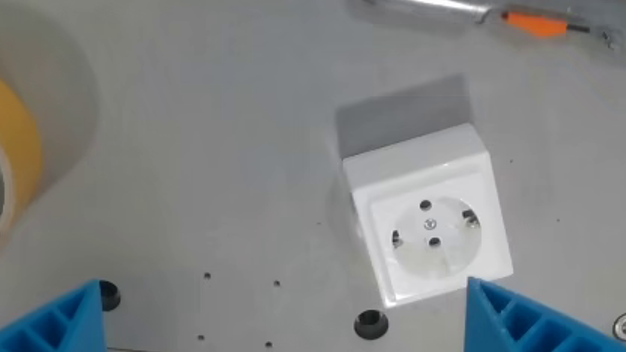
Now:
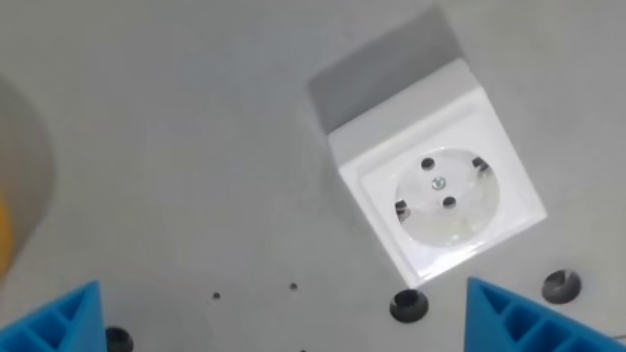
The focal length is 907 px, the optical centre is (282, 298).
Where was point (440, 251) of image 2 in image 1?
[418, 281]
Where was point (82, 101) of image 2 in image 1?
[138, 75]
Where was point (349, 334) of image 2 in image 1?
[313, 337]
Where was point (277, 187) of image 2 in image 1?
[287, 193]
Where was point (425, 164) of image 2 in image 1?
[422, 205]
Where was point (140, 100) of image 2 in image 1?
[190, 87]
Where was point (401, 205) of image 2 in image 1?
[395, 234]
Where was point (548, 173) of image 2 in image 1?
[516, 239]
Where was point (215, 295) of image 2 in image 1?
[206, 275]
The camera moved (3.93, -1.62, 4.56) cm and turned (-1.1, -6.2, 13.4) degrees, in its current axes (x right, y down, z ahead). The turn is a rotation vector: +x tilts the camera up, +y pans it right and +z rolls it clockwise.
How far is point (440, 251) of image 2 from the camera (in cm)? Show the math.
Match in image 1: (418, 281)
Lens distortion: small
Without the rotation = (418, 281) rotated by (1.1, 6.2, -13.4) degrees = (510, 220)
Shift in x = 510 - 440 = 70 px
Pixels from centre = 510 - 282 = 228 px
Depth = (focal length · move right - pixels from centre · move ahead) / shift = (907 · 3.93 - 228 · 4.56) / 70 = (3564.51 - 1039.68) / 70 = 2524.83 / 70 = 36.1 cm
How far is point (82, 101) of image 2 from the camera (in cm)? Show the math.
Match in image 1: (138, 75)
Lens distortion: small
Without the rotation = (138, 75) rotated by (1.1, 6.2, -13.4) degrees = (187, 88)
Shift in x = 187 - 82 = 105 px
Pixels from centre = 187 - 282 = -95 px
Depth = (focal length · move right - pixels from centre · move ahead) / shift = (907 · 3.93 - (-95) · 4.56) / 105 = (3564.51 - (-433.2)) / 105 = 3997.71 / 105 = 38.1 cm
